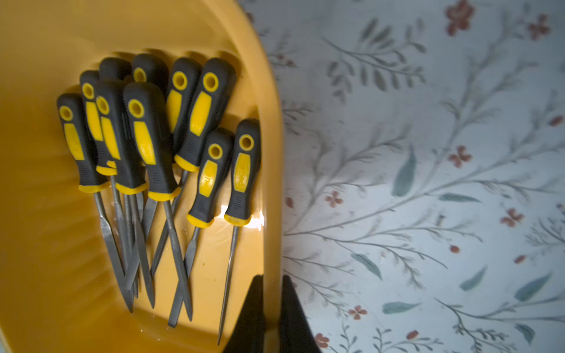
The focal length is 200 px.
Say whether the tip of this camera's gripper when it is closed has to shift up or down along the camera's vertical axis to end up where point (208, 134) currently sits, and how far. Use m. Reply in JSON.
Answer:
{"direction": "up", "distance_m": 0.072}

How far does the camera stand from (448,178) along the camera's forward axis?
141 millimetres

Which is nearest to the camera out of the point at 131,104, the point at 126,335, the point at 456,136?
the point at 131,104

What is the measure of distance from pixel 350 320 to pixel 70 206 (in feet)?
0.800

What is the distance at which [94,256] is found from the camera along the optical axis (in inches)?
6.38

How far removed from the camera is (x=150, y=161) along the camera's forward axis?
0.380 ft

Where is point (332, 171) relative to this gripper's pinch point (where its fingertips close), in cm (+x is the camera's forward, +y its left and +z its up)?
(4.9, -4.2, 5.2)

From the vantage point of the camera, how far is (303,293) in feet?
0.567

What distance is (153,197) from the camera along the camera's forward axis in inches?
4.90

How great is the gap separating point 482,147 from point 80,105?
0.264 metres

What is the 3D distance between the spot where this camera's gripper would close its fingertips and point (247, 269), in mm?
67

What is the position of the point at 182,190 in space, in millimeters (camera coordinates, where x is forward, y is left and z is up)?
(144, 66, -12)

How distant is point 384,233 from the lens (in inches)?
6.07

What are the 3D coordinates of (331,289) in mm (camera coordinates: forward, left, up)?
(170, -50, -94)

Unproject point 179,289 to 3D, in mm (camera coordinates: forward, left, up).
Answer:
(168, 80, -93)

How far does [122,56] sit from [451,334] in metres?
0.326

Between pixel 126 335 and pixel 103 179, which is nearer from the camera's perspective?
pixel 103 179

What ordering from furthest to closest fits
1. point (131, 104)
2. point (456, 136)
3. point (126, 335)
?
point (126, 335)
point (456, 136)
point (131, 104)

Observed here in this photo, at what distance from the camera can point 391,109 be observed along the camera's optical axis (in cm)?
13.1

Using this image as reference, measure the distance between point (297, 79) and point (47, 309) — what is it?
0.230 metres

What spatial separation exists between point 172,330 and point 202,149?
16.7cm

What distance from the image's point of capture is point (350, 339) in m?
0.183

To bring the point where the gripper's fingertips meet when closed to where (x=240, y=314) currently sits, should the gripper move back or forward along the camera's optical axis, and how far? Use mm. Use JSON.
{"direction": "back", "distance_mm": 26}

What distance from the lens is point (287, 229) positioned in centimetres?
15.8

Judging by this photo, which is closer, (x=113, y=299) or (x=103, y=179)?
(x=103, y=179)

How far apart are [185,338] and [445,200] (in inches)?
9.53

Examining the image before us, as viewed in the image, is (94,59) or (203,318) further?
(203,318)
